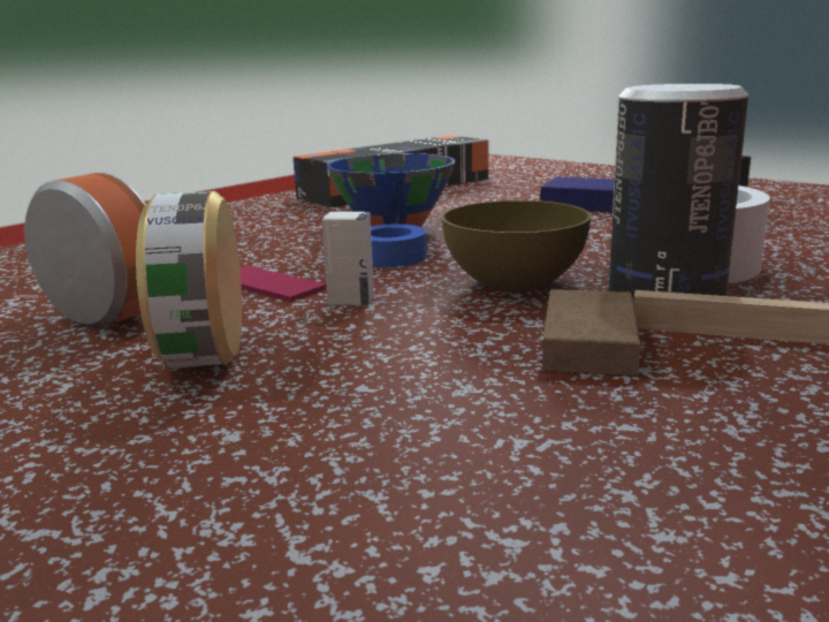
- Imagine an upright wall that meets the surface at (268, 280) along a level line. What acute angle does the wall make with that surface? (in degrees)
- 90°
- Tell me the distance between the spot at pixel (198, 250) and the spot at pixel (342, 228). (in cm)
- 12cm
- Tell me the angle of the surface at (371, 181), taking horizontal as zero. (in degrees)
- 71°
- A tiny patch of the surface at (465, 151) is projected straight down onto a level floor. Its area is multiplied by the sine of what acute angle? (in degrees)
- 0°
